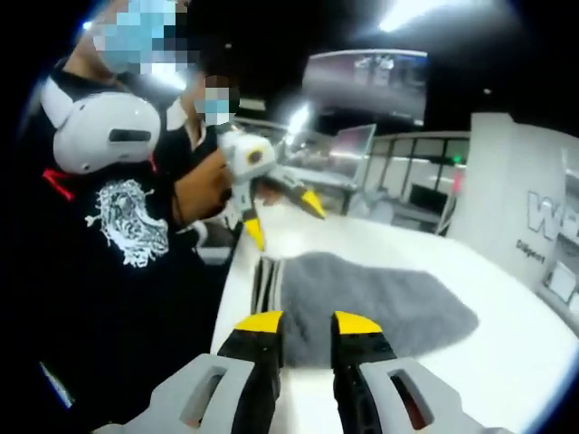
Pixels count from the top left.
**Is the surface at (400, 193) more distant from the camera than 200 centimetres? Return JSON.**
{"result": true}

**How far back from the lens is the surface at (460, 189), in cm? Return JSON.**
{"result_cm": 198.4}

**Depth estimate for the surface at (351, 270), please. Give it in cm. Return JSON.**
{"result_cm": 27.2}

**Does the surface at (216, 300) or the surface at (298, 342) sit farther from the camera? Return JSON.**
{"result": "surface at (216, 300)"}

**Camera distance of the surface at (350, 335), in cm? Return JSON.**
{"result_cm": 8.0}

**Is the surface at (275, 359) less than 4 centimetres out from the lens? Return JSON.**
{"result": false}

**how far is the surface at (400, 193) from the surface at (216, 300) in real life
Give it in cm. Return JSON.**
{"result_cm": 473.6}

